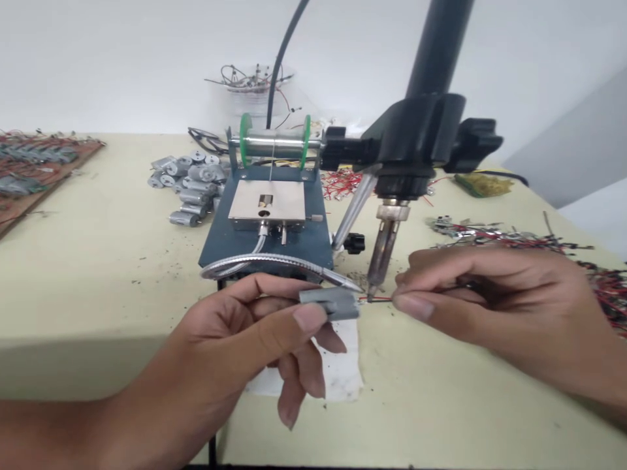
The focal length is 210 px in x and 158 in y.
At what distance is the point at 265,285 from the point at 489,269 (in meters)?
0.123

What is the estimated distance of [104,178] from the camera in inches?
11.82

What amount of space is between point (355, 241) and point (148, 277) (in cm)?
22.8

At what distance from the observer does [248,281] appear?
142 mm

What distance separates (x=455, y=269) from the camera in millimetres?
127

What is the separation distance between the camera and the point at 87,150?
1.090 ft

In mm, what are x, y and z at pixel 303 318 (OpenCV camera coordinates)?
(-6, 56, 109)

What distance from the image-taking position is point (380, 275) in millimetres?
113

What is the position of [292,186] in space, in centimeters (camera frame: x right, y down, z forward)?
(-2.0, -5.9, 19.2)

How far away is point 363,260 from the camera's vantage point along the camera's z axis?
27.2cm

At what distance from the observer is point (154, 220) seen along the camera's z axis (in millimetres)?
263

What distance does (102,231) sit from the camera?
0.237 m

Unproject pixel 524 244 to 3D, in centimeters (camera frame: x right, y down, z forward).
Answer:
(24.8, 1.5, 31.1)

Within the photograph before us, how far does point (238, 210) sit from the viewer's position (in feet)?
0.568
